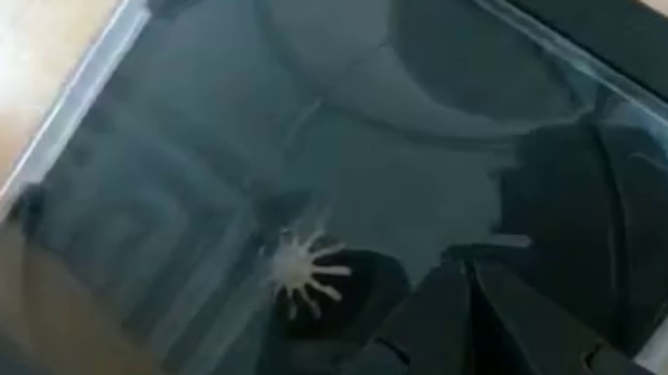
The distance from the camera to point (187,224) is 13.6 cm.
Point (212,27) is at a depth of 13.5 cm.
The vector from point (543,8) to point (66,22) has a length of 10.4 cm.
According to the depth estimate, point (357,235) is 12.3 cm from the camera.
